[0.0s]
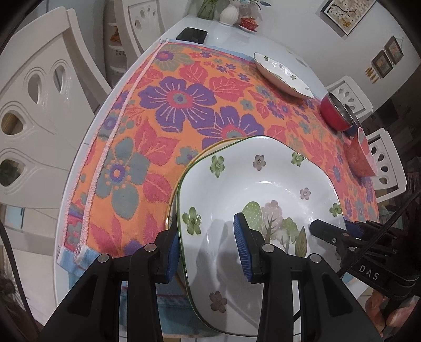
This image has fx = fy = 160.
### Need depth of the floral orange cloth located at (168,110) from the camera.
About 19.4 cm

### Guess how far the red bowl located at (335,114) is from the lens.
About 30.2 cm

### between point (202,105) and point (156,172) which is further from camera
Point (202,105)

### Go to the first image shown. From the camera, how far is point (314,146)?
About 27.3 cm

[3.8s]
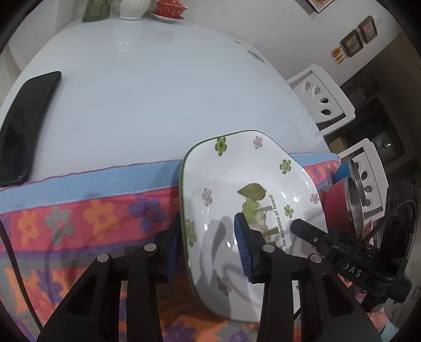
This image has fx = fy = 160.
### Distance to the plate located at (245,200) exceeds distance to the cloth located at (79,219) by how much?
About 7.3 cm

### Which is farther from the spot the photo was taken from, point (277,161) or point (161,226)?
Point (277,161)

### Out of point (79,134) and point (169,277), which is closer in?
Point (169,277)

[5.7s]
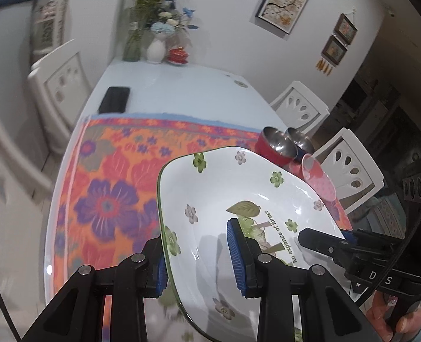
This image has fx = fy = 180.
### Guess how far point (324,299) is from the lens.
About 4.6 cm

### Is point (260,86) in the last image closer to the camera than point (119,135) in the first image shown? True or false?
False

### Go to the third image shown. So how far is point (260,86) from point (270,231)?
About 122.6 cm

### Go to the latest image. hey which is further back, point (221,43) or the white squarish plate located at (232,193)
Point (221,43)

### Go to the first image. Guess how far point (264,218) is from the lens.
About 14.8 cm

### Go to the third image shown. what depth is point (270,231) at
About 15.9 cm

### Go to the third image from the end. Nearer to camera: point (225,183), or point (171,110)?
Point (225,183)

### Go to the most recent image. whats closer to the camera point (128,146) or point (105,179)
Point (105,179)

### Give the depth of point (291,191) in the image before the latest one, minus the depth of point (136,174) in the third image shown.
-12.9 cm

